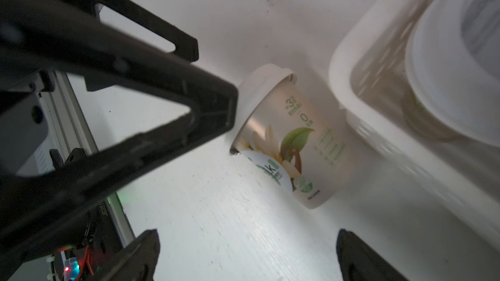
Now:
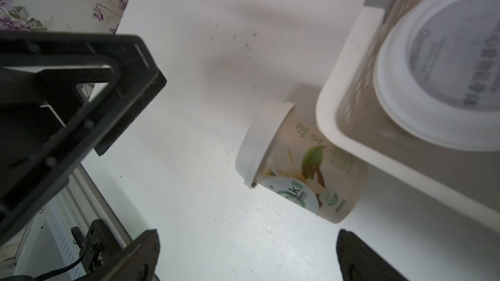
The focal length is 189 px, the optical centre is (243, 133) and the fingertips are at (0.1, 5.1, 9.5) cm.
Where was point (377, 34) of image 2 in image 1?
out of view
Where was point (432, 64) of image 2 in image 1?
[486, 37]
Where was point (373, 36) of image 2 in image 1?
out of view
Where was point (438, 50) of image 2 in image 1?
[499, 21]
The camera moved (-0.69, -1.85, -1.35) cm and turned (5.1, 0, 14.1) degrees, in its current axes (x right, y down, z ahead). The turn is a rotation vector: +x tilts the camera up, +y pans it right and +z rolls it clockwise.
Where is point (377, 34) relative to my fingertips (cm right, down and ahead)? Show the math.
Match in image 1: out of view, so can't triangulate
Depth: about 9.3 cm
Right of the camera: about 6.6 cm
Down from the camera: about -4.6 cm
Offset = (right, down, depth) - fingertips = (6.6, -4.6, 9.3) - (0.1, 5.1, 9.5) = (6.5, -9.7, -0.2) cm
Is that point where the fingertips would close? no
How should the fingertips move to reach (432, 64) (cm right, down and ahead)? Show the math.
Match in image 1: (486, 37)
Lens distortion: small
Without the rotation = (486, 37) rotated by (-5.1, 0, -14.1) degrees = (446, 5)
Disparity in y = 5 - 64 = -59 px
Pixels from centre = 5 - 133 = -128 px
Depth = (focal length * move down - pixels from centre * move ahead) / disparity = (189 * (-1.85) - (-128) * (-1.35)) / (-59) = (-349.65 - 172.8) / (-59) = -522.45 / (-59) = 8.9 cm
Right of the camera: about 8.9 cm
Down from the camera: about -3.0 cm
Offset = (right, down, depth) - fingertips = (8.9, -3.0, 8.9) - (0.1, 5.1, 9.5) = (8.8, -8.1, -0.6) cm
Is that point where the fingertips would close? no
